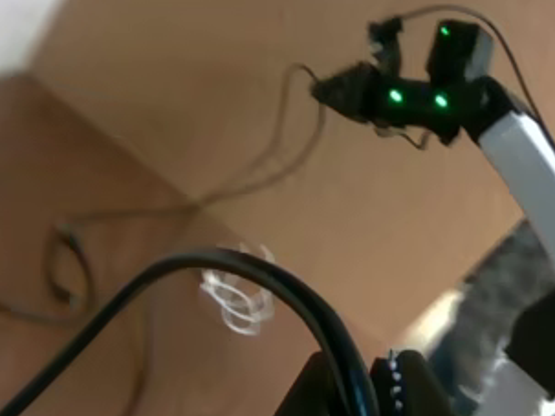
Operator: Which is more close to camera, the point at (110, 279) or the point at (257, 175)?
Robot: point at (110, 279)
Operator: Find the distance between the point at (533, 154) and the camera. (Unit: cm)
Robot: 54.6
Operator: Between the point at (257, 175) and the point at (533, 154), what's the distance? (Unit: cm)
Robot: 56.7
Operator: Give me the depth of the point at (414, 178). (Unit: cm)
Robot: 98.3
